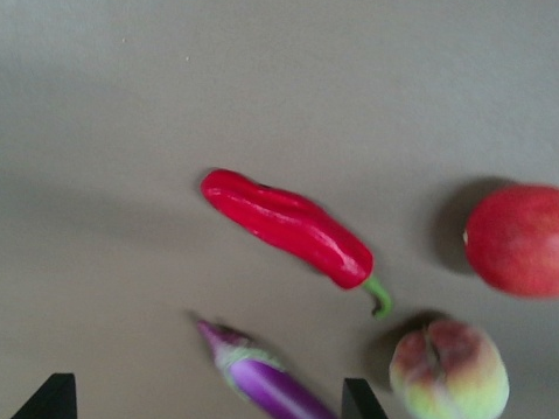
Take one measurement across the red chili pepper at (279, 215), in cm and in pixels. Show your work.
Real size ≈ 15.0 cm
Endpoints: (213, 171), (378, 281)
Size in the image = sqrt((378 - 213)^2 + (281 - 171)^2) = 198 px
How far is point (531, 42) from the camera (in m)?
0.30
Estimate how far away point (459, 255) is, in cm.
34.3
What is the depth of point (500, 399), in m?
0.30
